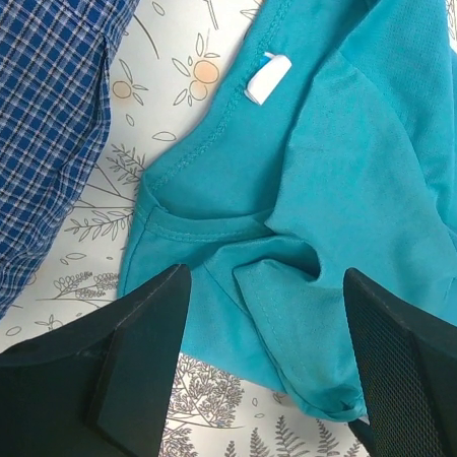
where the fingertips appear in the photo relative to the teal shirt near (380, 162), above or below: Below
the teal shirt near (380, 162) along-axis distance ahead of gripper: 100 mm
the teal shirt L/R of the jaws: Right
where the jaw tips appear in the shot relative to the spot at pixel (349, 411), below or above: Above
